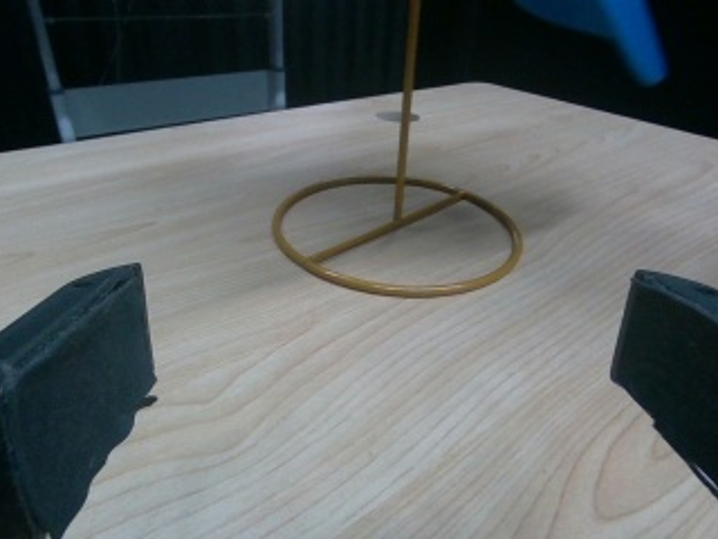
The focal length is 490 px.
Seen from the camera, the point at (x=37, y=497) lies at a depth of 5.9 centimetres.
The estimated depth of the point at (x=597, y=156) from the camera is 47.7 centimetres.
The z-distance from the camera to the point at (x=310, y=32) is 224.9 centimetres.
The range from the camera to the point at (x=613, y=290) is 27.4 centimetres.
